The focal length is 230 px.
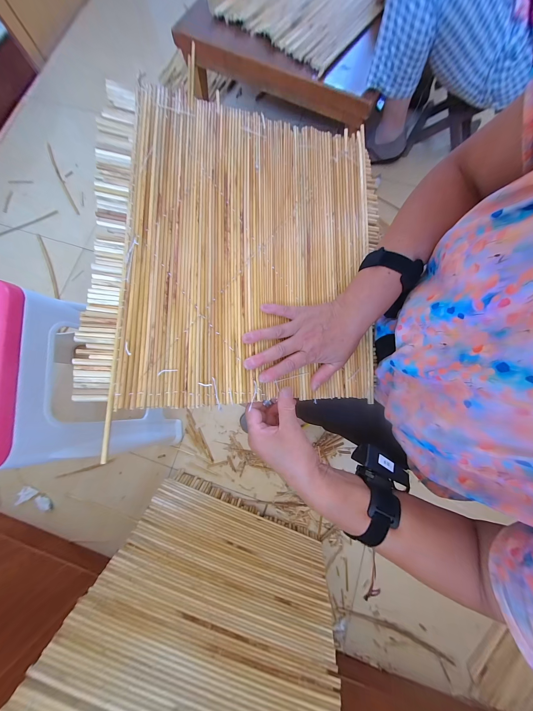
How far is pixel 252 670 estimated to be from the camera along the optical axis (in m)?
0.374

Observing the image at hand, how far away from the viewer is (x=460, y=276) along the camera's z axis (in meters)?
0.225

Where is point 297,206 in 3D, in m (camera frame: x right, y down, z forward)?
(0.047, -0.228, 0.354)

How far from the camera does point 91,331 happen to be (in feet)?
0.836

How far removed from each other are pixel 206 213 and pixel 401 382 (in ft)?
1.116

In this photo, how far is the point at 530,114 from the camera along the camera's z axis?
185mm

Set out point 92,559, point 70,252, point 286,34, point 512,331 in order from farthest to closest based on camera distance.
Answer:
1. point 70,252
2. point 286,34
3. point 92,559
4. point 512,331

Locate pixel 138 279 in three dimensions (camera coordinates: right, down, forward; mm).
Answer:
(-151, -90, 273)

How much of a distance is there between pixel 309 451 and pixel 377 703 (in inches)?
25.30

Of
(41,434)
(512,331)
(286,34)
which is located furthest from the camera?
(286,34)

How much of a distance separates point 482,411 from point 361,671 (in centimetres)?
75.7

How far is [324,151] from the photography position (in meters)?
0.375

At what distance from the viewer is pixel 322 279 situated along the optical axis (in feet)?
1.158

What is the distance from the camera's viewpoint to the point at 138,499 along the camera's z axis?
672mm

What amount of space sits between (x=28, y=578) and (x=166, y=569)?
0.326m

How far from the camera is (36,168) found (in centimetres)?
85.9

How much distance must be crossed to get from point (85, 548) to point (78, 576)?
10.1 centimetres

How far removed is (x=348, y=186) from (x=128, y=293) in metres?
0.382

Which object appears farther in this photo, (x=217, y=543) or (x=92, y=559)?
(x=92, y=559)

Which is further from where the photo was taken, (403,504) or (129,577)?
(129,577)

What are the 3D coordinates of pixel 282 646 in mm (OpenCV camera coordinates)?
(27, 512, 408)

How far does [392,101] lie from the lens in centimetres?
67.4

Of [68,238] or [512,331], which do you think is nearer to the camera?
[512,331]
